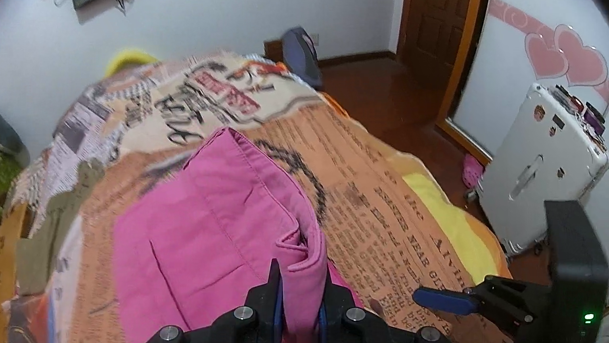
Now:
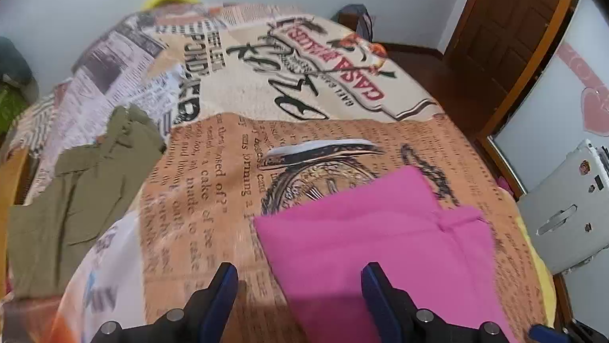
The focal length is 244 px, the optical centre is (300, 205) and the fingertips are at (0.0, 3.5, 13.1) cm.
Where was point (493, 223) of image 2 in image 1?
[355, 182]
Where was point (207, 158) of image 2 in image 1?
[117, 181]
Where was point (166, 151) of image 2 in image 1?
[99, 183]
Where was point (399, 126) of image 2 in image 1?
[261, 127]
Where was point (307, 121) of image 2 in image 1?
[185, 144]
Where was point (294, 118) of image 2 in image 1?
[177, 145]
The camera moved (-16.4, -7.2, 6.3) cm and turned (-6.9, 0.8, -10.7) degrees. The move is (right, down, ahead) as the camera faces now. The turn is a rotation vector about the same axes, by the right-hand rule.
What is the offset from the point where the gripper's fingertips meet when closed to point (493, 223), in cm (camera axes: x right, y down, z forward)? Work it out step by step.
Same point in image 1: (355, 182)
Lens distortion: too large to triangulate
Depth: about 22.7 cm
Right of the camera: about 23.5 cm
Down from the camera: about 2.2 cm
Offset = (right, down, depth) - fingertips = (23.5, 2.2, 22.7) - (0.0, 3.5, 13.1) = (23.5, -1.3, 9.6) cm
Between the fingers? no
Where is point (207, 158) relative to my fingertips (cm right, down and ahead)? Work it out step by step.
Same point in image 1: (117, 181)
Lens distortion: too large to triangulate
Depth: about 18.5 cm
Right of the camera: about -7.5 cm
Down from the camera: about -3.8 cm
Offset = (right, down, depth) - fingertips = (-7.5, -3.8, 18.5) - (0.0, 3.5, 13.1) = (-7.5, -7.3, 5.4) cm
Between the fingers? no
